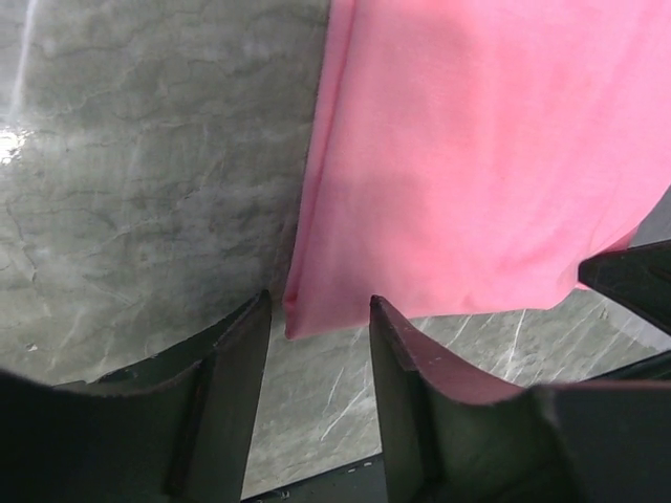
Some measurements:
how far away is point column 598, row 195 from the camera in this shot Answer: 19 centimetres
how far away is point column 327, row 465 from the camera in this shot Answer: 23 centimetres
how far away is point column 545, row 62 from the camera in this shot Answer: 14 centimetres
how far away is point column 94, row 149 from the camera in this shot Answer: 11 centimetres
how far away is point column 334, row 471 from the camera in this shot Answer: 23 centimetres
how far away is point column 473, row 339 from the camera in this shot Answer: 23 centimetres
